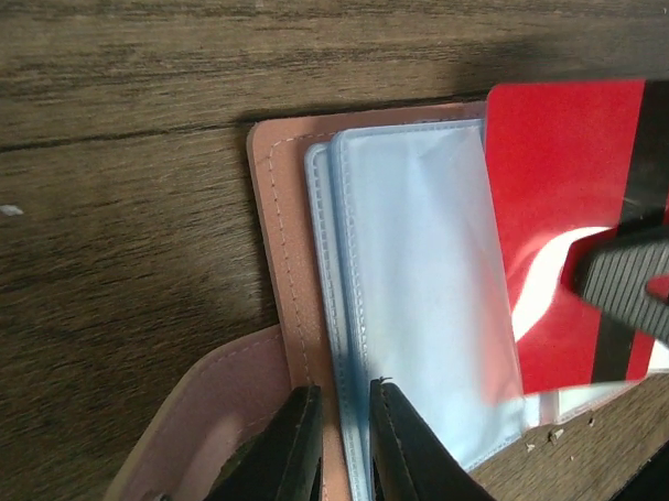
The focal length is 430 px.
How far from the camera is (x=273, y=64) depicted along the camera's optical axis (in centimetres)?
8.7

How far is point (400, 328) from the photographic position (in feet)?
0.314

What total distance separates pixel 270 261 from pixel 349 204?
0.020 m

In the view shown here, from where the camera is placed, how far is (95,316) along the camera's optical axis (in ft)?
0.248

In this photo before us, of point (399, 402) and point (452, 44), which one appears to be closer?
point (399, 402)

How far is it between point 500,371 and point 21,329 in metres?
0.106

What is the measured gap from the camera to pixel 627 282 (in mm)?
108

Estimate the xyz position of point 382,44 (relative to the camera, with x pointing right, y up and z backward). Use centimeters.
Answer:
(1.1, 4.7, -9.9)

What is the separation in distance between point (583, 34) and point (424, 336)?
114mm

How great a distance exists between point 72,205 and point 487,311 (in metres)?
0.092

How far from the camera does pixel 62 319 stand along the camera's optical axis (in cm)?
7.3

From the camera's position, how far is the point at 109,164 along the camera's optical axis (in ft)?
0.243

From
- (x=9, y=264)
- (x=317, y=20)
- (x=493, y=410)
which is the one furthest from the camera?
(x=493, y=410)

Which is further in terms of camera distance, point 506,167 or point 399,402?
point 506,167

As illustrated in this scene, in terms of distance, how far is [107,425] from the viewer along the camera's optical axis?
0.079m

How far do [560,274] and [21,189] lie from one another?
0.389 feet

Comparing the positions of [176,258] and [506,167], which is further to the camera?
[506,167]

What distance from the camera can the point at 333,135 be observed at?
0.093 metres

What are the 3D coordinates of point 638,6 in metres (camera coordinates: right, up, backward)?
(0.108, 0.087, -0.150)

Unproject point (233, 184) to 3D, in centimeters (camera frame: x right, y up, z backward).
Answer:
(-2.0, 1.3, -8.5)

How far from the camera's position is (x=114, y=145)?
7.4 cm

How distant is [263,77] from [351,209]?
0.103 ft

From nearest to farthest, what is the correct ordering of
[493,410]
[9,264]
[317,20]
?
[9,264] → [317,20] → [493,410]
